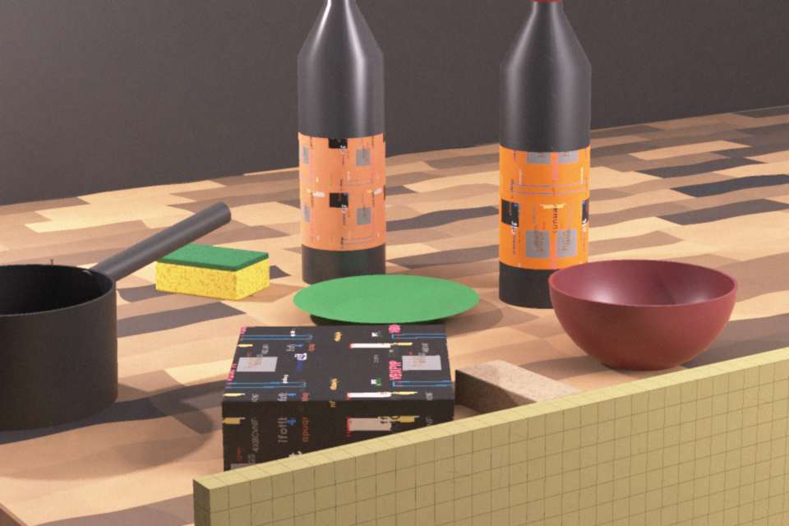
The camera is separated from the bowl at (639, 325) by 5.1 ft.
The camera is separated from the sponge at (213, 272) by 6.0 ft.
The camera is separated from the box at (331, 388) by 4.5 ft.
